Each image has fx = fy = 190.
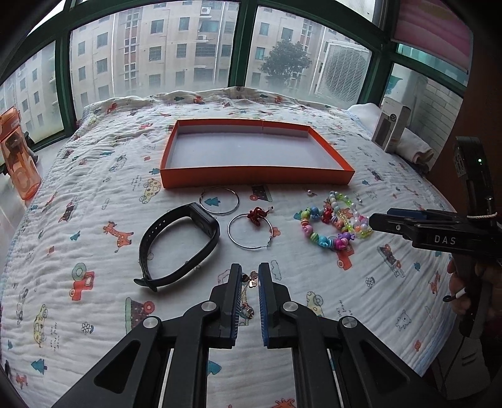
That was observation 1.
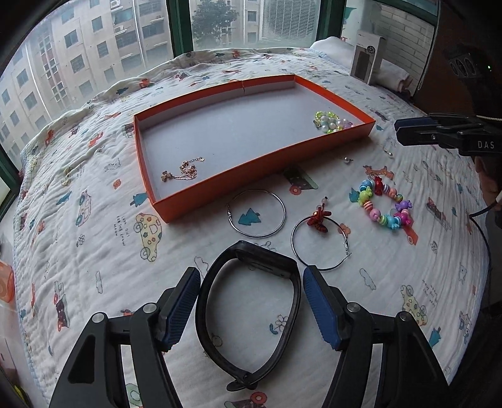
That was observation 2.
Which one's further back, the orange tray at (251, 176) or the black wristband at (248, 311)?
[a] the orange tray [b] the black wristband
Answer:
[a]
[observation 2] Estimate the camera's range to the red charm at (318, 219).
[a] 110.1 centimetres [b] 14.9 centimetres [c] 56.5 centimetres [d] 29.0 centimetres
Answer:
[b]
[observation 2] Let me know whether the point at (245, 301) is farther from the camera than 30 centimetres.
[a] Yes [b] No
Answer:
[b]
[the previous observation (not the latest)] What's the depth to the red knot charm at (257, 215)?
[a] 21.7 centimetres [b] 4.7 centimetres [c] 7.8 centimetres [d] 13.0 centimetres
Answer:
[a]
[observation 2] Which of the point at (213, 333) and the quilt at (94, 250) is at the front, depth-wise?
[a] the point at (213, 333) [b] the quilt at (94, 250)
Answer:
[a]
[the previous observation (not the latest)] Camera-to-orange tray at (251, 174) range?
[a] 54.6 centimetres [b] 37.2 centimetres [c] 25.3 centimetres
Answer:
[c]
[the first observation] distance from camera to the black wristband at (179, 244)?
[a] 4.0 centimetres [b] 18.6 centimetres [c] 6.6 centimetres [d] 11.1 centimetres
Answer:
[b]
